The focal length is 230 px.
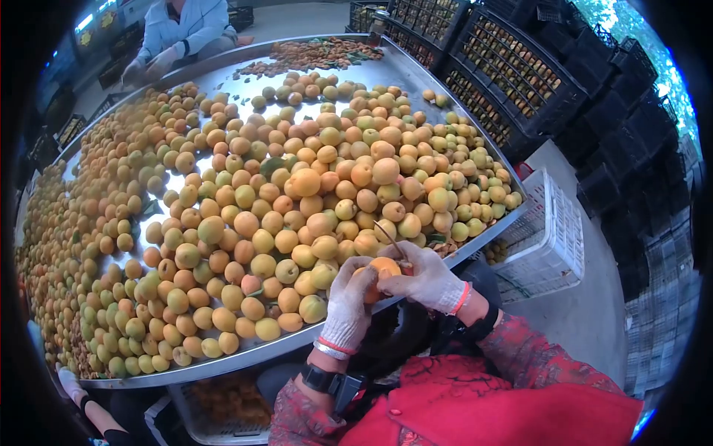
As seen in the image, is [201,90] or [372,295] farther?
[201,90]

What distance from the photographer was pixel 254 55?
27.78 inches

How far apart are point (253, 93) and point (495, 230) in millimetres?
825

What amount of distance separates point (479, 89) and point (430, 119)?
25.8 cm

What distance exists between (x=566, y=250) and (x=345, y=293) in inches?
26.85

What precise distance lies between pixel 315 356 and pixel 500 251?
1090 mm

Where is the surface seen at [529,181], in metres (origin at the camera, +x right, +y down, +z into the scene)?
(0.646, -0.145, 0.690)

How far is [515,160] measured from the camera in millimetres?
788

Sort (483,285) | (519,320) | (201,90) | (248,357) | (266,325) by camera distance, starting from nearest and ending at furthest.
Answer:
(519,320) → (248,357) → (266,325) → (483,285) → (201,90)

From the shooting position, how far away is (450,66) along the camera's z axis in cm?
74.1

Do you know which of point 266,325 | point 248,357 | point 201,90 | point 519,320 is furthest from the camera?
point 201,90

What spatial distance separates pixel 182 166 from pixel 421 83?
90.7 centimetres

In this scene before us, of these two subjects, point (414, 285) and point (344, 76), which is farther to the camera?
point (344, 76)

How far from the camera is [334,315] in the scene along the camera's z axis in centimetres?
28.7

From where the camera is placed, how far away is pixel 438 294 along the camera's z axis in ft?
0.905

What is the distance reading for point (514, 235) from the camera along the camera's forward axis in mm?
964

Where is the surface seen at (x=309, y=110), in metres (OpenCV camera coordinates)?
(-0.155, -0.326, 0.621)

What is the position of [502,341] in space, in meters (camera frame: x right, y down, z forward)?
(0.209, 0.180, 0.252)

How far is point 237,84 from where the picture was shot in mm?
611

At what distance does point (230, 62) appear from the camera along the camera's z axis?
670mm

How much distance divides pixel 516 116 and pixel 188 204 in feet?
3.214

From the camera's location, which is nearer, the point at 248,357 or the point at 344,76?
the point at 248,357

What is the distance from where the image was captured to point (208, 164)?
0.507m
